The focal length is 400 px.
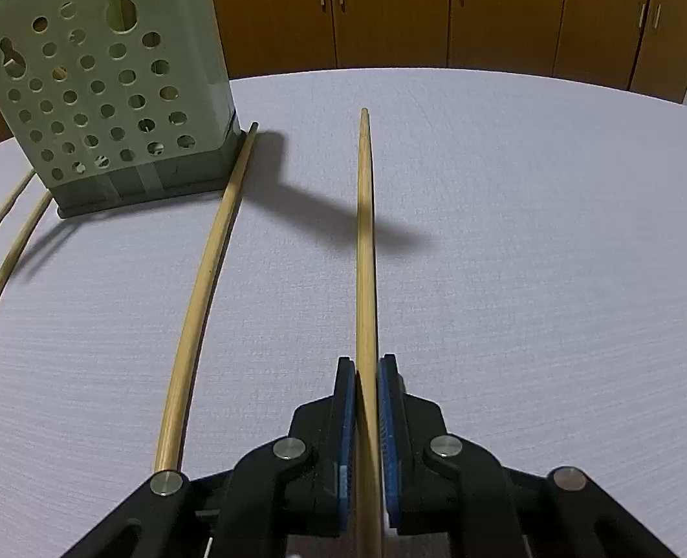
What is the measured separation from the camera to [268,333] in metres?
0.15

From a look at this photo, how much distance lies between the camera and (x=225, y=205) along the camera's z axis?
19.4 centimetres

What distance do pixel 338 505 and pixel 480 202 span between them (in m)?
0.16

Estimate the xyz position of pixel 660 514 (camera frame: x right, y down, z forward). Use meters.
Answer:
(0.105, 0.081, 0.084)

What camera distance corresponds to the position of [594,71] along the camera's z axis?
3.847ft

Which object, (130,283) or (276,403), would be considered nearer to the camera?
(276,403)

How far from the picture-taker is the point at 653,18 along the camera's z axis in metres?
0.94

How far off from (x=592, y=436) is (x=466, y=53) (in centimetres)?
139.4

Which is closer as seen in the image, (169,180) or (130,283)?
(130,283)

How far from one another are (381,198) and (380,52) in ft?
4.02

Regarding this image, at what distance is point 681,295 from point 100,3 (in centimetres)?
29.7

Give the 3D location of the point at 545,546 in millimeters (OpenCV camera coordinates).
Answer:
(36, 50, 55)

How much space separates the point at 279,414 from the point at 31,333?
0.468 feet

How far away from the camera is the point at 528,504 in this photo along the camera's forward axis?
0.06 m

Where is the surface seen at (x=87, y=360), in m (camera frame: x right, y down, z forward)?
(-0.112, 0.036, 0.146)

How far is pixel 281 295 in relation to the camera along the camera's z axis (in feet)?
0.53

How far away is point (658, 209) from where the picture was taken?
17.5cm

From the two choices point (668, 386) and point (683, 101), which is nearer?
point (668, 386)

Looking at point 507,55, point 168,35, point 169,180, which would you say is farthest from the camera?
point 507,55

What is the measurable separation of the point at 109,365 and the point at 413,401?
0.12 metres

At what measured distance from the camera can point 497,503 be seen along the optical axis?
2.32 inches

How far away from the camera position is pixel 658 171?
7.79 inches

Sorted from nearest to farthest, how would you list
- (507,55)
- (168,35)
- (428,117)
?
(168,35), (428,117), (507,55)
